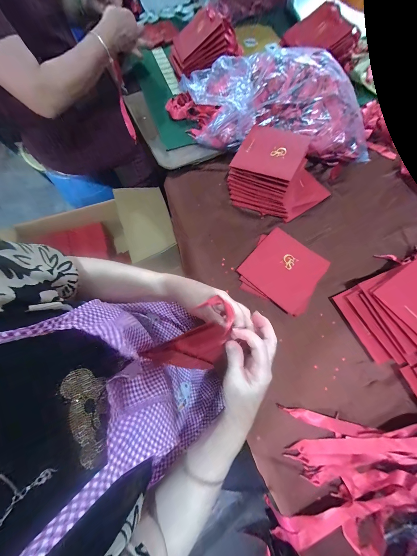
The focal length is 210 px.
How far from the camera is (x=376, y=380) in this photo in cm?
38.0

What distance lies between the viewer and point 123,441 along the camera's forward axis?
0.215 metres

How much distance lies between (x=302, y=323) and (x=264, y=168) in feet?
1.111

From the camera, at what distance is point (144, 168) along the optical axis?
0.772 meters

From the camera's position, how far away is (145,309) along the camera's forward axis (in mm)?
437

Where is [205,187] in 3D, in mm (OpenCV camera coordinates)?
(-7, -224, 510)

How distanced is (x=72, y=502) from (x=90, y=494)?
0.013 m

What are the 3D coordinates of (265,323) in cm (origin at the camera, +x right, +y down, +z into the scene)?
(8.5, 6.8, 30.7)

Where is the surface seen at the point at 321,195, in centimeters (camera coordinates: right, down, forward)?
(27.3, -19.9, 49.8)

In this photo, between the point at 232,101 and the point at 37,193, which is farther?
the point at 37,193

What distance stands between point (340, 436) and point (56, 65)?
94.7 centimetres

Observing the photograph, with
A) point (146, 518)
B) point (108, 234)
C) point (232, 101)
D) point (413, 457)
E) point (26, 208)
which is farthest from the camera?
point (26, 208)

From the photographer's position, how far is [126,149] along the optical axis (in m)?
0.938

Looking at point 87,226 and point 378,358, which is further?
point 87,226

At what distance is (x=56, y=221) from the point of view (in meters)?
0.823

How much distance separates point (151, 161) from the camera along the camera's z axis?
0.749 m

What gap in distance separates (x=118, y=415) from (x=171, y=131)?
2.142 ft

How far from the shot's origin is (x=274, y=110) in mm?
527

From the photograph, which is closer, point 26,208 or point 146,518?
point 146,518

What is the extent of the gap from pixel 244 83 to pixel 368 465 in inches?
30.45

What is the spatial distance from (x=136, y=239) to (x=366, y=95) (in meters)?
1.001

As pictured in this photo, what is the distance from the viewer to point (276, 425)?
14.44 inches

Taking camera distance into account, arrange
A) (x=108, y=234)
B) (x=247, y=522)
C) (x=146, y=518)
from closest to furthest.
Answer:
(x=146, y=518)
(x=247, y=522)
(x=108, y=234)
